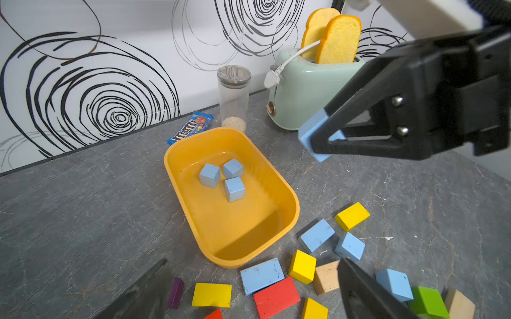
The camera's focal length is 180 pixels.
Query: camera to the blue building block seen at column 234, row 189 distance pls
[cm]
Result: Around 32.7 cm.
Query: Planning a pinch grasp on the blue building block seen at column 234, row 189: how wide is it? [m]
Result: Around 0.035 m.
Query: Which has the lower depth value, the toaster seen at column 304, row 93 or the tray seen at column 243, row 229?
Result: The tray.
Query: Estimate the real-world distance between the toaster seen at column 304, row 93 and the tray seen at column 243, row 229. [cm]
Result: Around 30.7 cm.
